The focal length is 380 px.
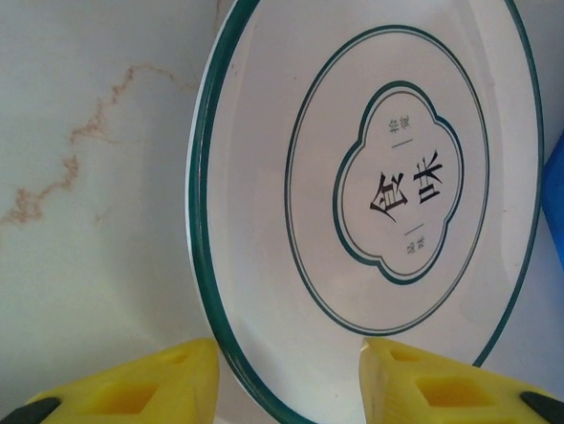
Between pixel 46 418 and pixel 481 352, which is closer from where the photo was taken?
pixel 46 418

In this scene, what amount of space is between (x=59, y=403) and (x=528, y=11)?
255 mm

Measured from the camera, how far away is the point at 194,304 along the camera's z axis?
0.106 metres

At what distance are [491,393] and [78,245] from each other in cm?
9.0

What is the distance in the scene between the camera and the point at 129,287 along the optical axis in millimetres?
95

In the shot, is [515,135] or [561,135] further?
[561,135]

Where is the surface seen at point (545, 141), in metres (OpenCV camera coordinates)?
(0.159, -0.043, 0.225)

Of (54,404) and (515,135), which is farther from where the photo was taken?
(515,135)

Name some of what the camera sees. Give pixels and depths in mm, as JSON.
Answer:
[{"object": "white plate", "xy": [396, 194], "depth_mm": 142}]

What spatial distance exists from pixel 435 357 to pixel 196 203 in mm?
61

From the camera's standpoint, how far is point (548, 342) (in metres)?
0.261

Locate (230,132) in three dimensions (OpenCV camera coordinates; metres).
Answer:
(-0.013, -0.020, 0.093)

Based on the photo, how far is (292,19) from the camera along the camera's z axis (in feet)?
0.331

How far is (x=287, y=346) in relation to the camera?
0.114 m

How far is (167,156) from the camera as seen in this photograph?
0.098 meters

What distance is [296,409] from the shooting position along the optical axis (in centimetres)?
10.9

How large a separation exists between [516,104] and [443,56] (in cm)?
5.0

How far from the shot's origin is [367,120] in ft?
0.425
